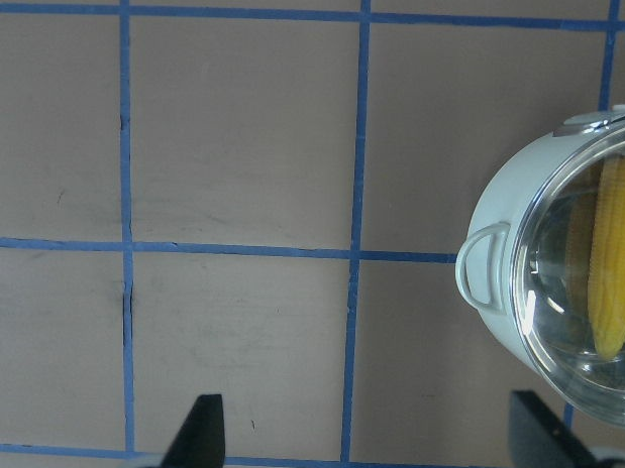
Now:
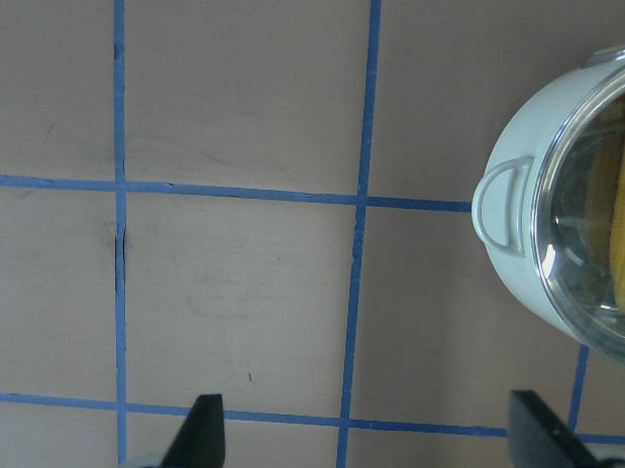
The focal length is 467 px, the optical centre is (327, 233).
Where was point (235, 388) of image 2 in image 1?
[239, 435]
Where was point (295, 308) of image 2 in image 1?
[294, 357]
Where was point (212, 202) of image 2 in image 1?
[214, 259]
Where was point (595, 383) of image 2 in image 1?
[582, 422]
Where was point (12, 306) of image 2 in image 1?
[25, 361]
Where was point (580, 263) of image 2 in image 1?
[561, 311]
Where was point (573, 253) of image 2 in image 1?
[553, 302]
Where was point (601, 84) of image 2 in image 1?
[567, 159]
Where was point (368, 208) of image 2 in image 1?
[361, 261]
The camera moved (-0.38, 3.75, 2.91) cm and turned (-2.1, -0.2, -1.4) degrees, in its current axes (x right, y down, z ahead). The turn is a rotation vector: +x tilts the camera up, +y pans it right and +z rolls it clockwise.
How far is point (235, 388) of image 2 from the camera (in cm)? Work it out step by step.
Same point in image 1: (239, 435)
Lens distortion: small
With the camera's turn undone = (239, 435) rotated by (2.1, 0.2, 1.4) degrees = (237, 413)
Shift in y = 413 - 388 = 25 px
Pixels from centre = 413 - 233 = 180 px
Depth = (focal length * move down - pixels from centre * move ahead) / shift = (467 * 3.75 - 180 * 2.91) / 25 = (1751.25 - 523.8) / 25 = 1227.45 / 25 = 49.1 cm
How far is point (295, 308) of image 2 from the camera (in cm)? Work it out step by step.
Same point in image 1: (294, 357)
Lens distortion: small
With the camera's turn undone = (294, 357) rotated by (2.1, 0.2, 1.4) degrees = (293, 338)
Shift in y = 338 - 308 = 30 px
Pixels from centre = 338 - 233 = 105 px
Depth = (focal length * move down - pixels from centre * move ahead) / shift = (467 * 3.75 - 105 * 2.91) / 30 = (1751.25 - 305.55) / 30 = 1445.7 / 30 = 48.2 cm
